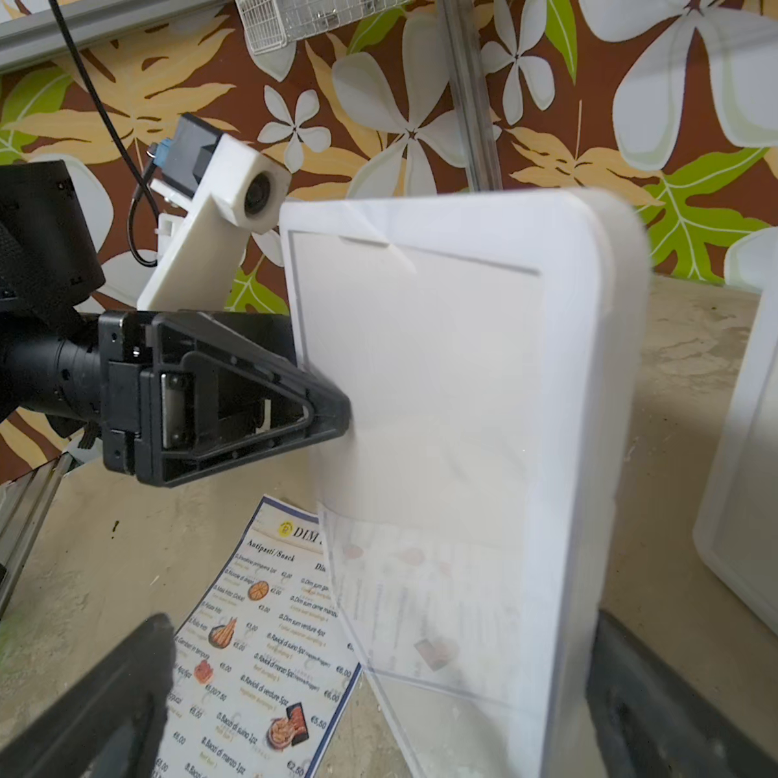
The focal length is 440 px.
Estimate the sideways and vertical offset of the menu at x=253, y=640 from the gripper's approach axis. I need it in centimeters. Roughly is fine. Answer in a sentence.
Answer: The sideways and vertical offset from the gripper's axis to the menu at x=253, y=640 is 8 centimeters to the left and 17 centimeters down.
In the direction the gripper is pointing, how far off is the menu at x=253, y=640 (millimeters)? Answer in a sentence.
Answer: Along the gripper's pointing direction, the menu at x=253, y=640 lies ahead of the fingertips by 119 millimeters.
